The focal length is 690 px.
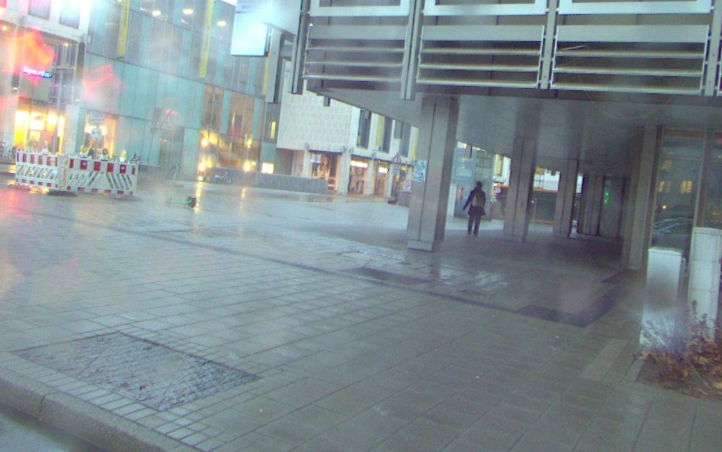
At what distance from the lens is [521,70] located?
1177 cm

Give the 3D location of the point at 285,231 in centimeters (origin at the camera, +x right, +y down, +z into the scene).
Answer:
(-170, 11, 1553)

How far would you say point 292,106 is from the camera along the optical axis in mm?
78516

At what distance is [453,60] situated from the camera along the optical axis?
1351cm

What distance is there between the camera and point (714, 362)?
23.2ft

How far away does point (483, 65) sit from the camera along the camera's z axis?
12352mm

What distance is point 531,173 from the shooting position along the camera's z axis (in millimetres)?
20740

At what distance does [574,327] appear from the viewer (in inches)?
321

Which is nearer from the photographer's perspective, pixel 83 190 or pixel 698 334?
pixel 698 334

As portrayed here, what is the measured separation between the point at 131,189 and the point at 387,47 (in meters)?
9.97

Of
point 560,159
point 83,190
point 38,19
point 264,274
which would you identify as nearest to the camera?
point 264,274

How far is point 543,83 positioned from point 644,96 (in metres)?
1.83

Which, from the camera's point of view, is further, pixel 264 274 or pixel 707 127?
pixel 707 127

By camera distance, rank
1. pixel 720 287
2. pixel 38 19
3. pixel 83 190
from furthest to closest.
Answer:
pixel 38 19 > pixel 83 190 > pixel 720 287

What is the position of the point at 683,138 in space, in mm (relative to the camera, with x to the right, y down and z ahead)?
(6848, -1793, 14746)

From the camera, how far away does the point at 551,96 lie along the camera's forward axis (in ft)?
41.6

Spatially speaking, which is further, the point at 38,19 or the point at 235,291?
the point at 38,19

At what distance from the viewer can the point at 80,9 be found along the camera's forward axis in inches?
2031

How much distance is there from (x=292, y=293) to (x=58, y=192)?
43.4 feet

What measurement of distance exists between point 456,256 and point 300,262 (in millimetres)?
4377

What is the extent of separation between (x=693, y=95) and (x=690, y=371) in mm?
6055

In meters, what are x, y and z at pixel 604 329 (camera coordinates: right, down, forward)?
(2.89, 1.17, 8.32)

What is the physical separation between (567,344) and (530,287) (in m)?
3.99
